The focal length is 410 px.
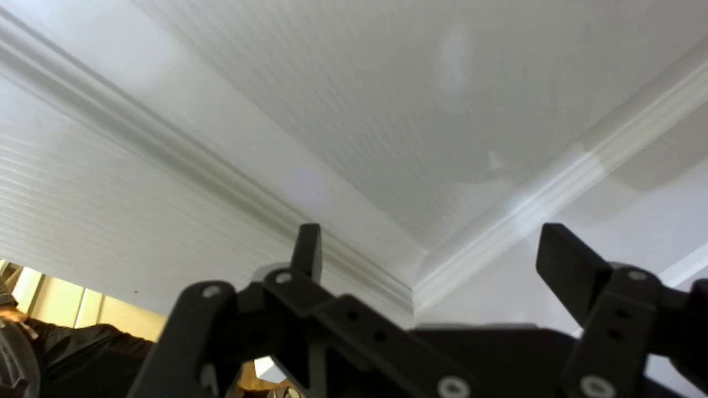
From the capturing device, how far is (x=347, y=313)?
0.302 ft

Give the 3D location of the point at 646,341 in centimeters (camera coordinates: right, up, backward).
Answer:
(6.0, -2.9, -8.4)

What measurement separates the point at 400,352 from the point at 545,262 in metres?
0.102

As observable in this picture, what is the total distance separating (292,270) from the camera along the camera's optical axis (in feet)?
0.386

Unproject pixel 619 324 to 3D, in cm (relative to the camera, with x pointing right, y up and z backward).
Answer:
(5.8, -2.7, -8.9)

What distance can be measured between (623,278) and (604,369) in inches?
2.08

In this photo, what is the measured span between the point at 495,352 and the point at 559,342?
16 mm

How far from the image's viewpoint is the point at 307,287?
4.31 inches

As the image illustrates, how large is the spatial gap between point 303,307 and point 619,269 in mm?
93

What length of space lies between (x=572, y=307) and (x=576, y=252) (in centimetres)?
1.9

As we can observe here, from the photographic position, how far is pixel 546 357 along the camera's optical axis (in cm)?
8.8

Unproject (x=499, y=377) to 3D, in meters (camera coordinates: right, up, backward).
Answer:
(0.029, -0.036, -0.082)

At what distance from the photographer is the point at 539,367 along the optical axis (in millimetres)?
85

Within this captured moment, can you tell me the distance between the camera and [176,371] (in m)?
0.080

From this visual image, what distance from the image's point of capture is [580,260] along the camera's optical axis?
0.132m

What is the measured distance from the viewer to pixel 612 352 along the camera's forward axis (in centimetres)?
7.9

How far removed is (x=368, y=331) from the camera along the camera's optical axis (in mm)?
86
